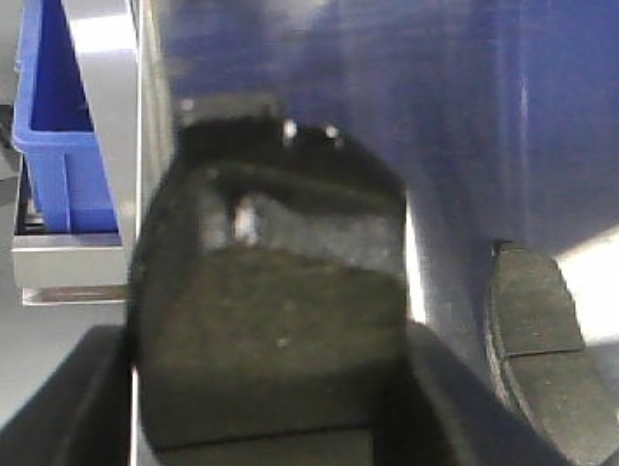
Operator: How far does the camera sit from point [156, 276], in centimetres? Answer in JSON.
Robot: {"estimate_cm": 9.9}
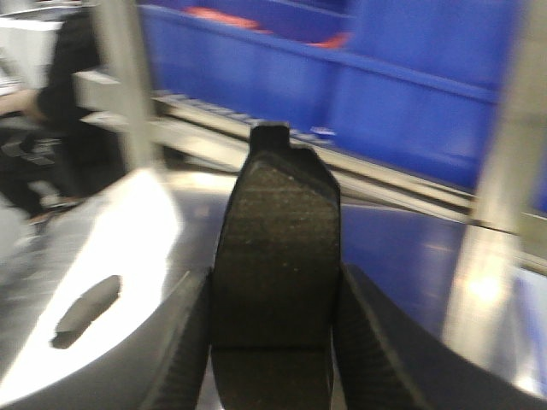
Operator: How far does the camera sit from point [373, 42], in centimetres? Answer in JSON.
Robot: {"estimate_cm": 65.8}
